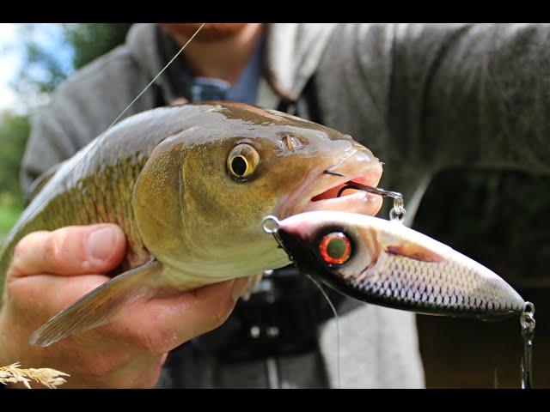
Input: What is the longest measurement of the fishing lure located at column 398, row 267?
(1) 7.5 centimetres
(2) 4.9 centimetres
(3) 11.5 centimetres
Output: 3
